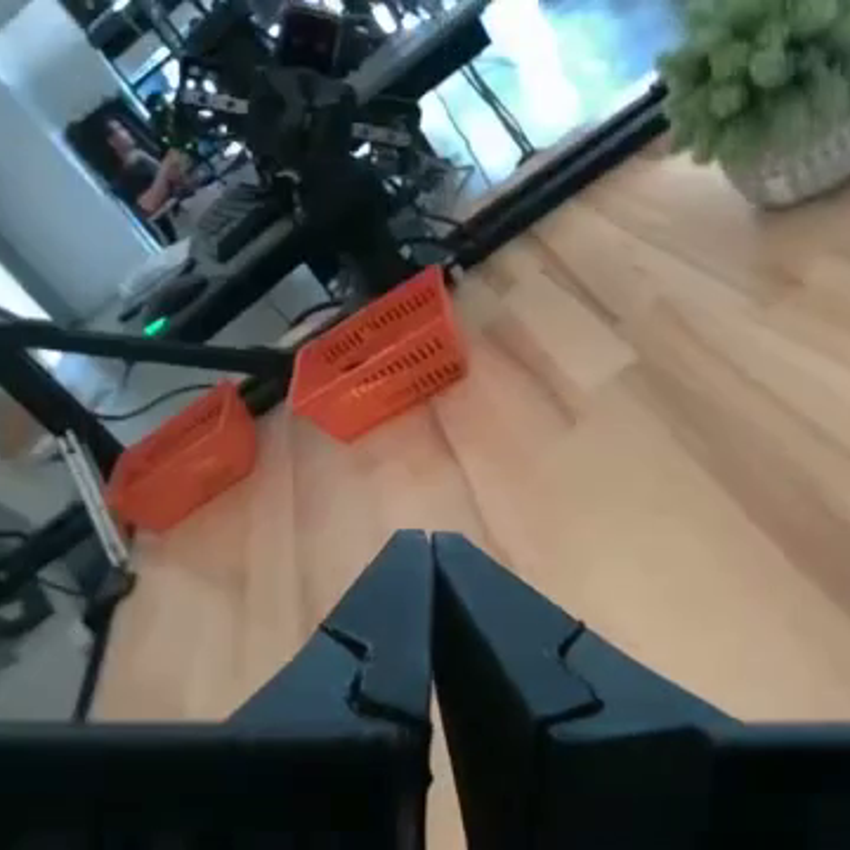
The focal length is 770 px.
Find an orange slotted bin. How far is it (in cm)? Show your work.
Pixel: (386, 357)
Edge pixels: (298, 413), (452, 317)
Size in the image = sqrt((452 - 298)^2 + (413 - 317)^2) = 181 px
Actual size: about 14.5 cm
Depth = focal length * actual size / size in the image = 770 * 14.5 / 181 = 61.7 cm
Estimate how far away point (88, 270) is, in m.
5.194
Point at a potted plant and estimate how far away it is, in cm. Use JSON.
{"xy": [775, 72], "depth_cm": 43.2}
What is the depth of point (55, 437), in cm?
79.8
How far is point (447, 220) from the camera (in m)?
0.812
